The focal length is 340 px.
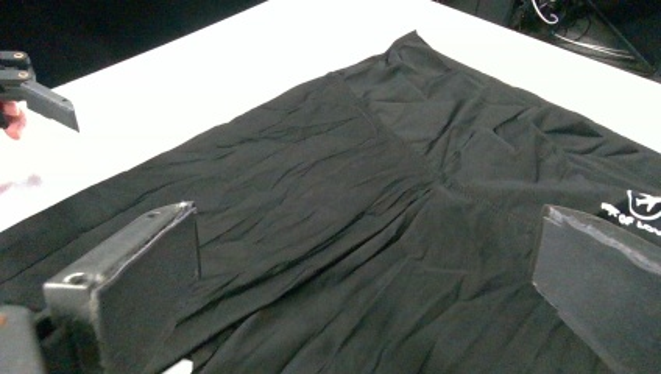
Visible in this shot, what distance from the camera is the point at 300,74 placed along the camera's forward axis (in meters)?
0.37

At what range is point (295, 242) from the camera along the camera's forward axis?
231mm

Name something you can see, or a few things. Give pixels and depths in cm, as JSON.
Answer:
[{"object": "logo", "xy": [643, 206], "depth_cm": 20.7}, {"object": "fabric", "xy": [374, 203], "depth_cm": 24.0}]

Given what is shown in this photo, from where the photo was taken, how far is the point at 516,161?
246mm

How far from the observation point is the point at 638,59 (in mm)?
1289

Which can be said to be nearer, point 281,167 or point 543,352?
point 543,352

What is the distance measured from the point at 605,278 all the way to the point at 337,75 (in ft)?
0.99

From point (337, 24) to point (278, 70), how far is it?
114 millimetres

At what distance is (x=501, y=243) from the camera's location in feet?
0.68

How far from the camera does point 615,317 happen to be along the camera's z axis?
0.07 meters

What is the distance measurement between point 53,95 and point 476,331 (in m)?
0.32

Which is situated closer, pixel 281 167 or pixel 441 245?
pixel 441 245

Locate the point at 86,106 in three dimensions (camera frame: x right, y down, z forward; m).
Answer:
(-0.274, -0.090, 0.378)

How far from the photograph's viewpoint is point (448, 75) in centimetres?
32.4

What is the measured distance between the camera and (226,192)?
0.27 meters

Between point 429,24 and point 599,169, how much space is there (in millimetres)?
295

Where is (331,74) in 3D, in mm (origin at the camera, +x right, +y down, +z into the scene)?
(1, -115, 344)

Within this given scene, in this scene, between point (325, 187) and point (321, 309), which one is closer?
point (321, 309)
